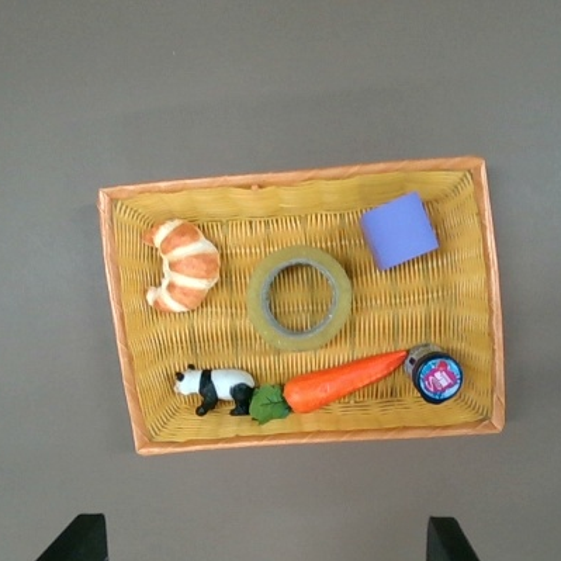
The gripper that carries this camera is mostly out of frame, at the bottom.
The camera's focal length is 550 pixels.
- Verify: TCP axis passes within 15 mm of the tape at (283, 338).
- no
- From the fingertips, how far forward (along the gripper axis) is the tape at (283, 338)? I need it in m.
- 0.422 m
